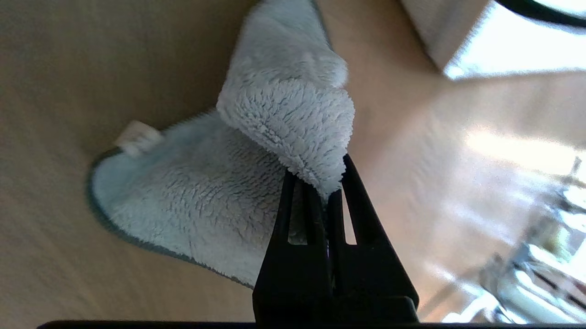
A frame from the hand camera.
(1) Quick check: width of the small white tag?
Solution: 2.0 centimetres
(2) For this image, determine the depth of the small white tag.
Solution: 18.8 centimetres
